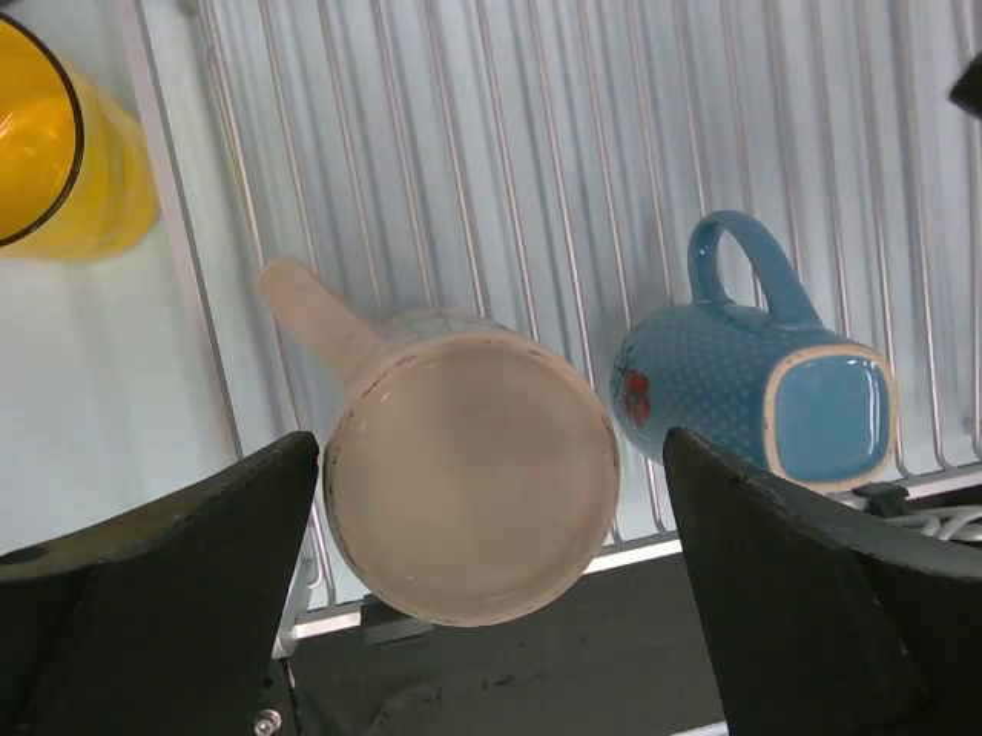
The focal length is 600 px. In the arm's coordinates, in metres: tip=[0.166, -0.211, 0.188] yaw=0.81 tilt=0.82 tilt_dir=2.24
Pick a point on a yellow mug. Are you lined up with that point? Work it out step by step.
Yellow mug: pixel (77, 180)
Where the gripper would land if it went straight down: (488, 443)
Offset right in the picture: about -0.137 m
Offset up in the picture: about 0.083 m
Picture right, in the arm's axes = (cos(yaw), sin(yaw)) = (cos(0.81), sin(0.81)) = (0.689, 0.724)
Picture up, in the arm's axes = (-sin(yaw), cos(yaw)) = (-0.724, 0.689)
Move = offset right * picture right + offset up * picture up = -0.137 * (0.689, 0.724) + 0.083 * (-0.724, 0.689) = (-0.154, -0.042) m
Target = tip + move = (0.166, -0.211) + (-0.154, -0.042) = (0.012, -0.253) m
Length of the move = sqrt((-0.154)^2 + (-0.042)^2) = 0.160 m
Lined up (within 0.02 m)? 0.160 >= 0.02, so no
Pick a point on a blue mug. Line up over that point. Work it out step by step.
Blue mug: pixel (795, 397)
Where the gripper would land if it went straight down: (488, 443)
Offset right in the picture: about 0.106 m
Offset up in the picture: about 0.006 m
Picture right, in the arm's axes = (cos(yaw), sin(yaw)) = (cos(0.81), sin(0.81)) = (0.689, 0.724)
Picture up, in the arm's axes = (-sin(yaw), cos(yaw)) = (-0.724, 0.689)
Move = offset right * picture right + offset up * picture up = 0.106 * (0.689, 0.724) + 0.006 * (-0.724, 0.689) = (0.069, 0.081) m
Target = tip + move = (0.166, -0.211) + (0.069, 0.081) = (0.235, -0.130) m
Length of the move = sqrt(0.069^2 + 0.081^2) = 0.106 m
Already lined up (within 0.02 m)? 0.106 >= 0.02, so no
